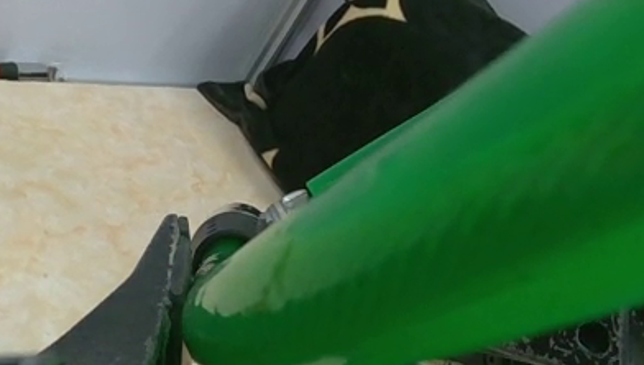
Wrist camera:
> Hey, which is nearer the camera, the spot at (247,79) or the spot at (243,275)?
Going with the spot at (243,275).
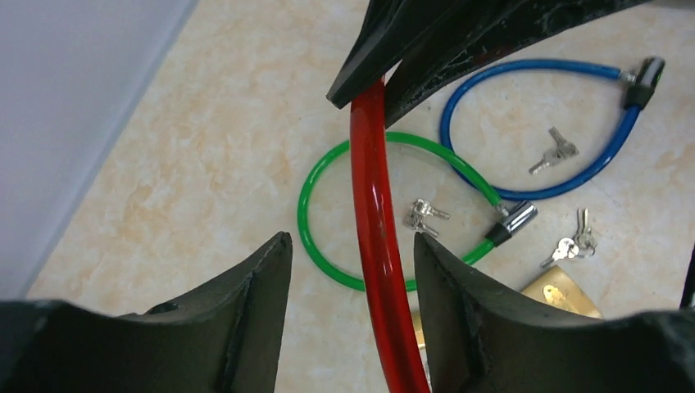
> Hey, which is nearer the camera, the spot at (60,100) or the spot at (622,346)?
Going with the spot at (622,346).
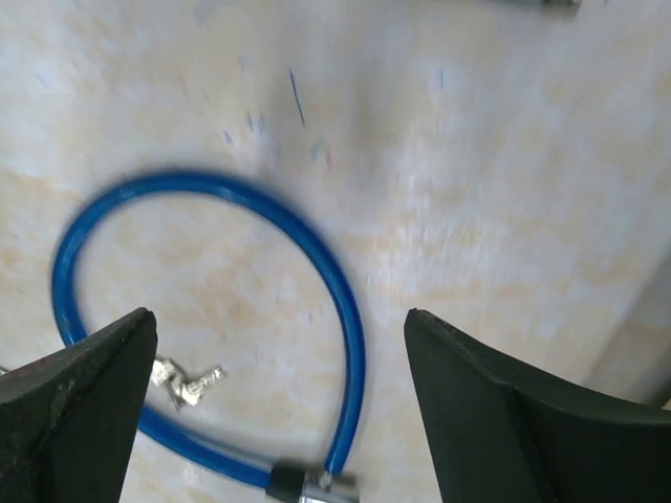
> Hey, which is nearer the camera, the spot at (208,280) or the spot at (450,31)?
Going with the spot at (450,31).
